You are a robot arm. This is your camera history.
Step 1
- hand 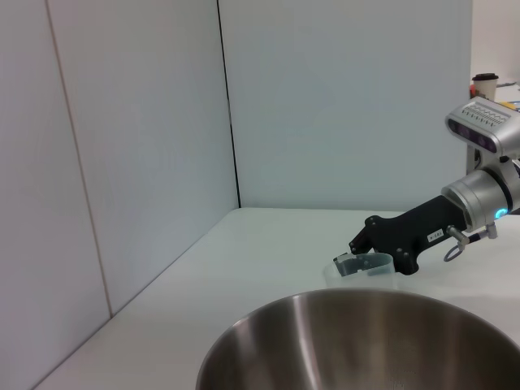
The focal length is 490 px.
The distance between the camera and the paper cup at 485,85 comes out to 180.1 cm.
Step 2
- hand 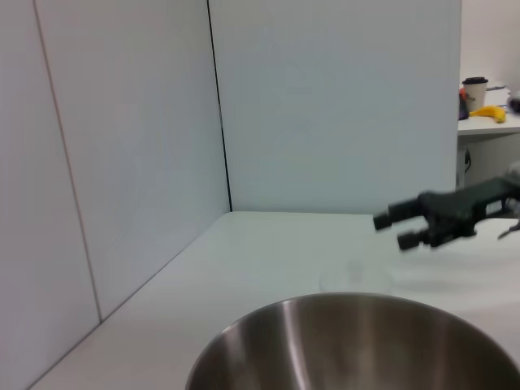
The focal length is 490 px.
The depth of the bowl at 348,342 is 41.3 cm.
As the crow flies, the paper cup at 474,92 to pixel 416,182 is 117.2 cm.
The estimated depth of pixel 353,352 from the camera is 41.1 cm.
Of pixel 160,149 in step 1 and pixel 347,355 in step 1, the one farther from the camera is pixel 160,149 in step 1.
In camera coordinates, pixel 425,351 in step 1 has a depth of 38.9 cm.
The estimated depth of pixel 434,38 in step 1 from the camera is 75.3 cm.
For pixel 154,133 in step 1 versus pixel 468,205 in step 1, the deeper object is pixel 154,133 in step 1.
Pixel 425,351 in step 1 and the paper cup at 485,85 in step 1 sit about 166.1 cm from each other.
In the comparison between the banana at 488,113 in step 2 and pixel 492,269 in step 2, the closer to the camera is pixel 492,269 in step 2.
